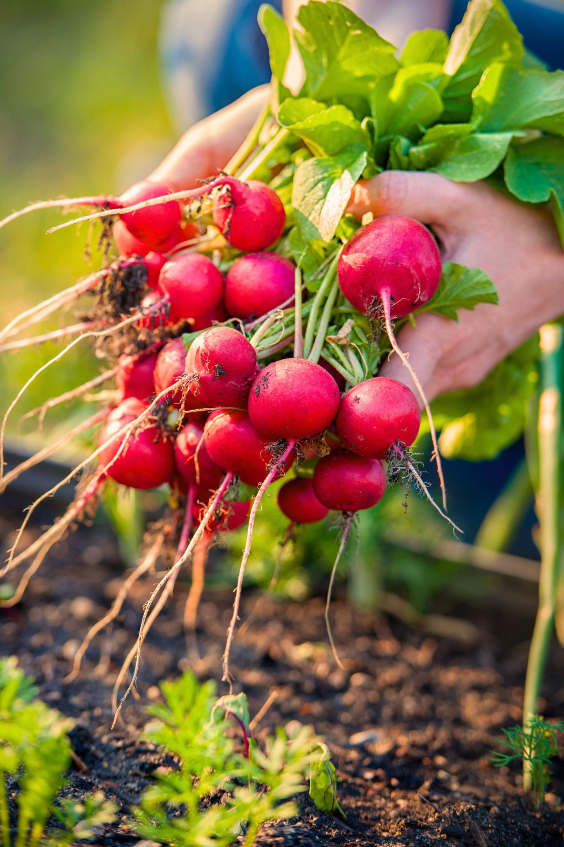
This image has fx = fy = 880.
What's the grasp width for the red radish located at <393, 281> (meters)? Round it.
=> 0.03 meters
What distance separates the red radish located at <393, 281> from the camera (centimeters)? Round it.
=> 28 centimeters
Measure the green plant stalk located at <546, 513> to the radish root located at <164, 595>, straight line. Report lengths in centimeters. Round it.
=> 20 centimeters
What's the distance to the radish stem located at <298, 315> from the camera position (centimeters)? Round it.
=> 29 centimeters
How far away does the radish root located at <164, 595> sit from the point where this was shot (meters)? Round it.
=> 0.30 meters
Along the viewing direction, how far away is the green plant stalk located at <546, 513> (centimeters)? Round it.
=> 41 centimeters
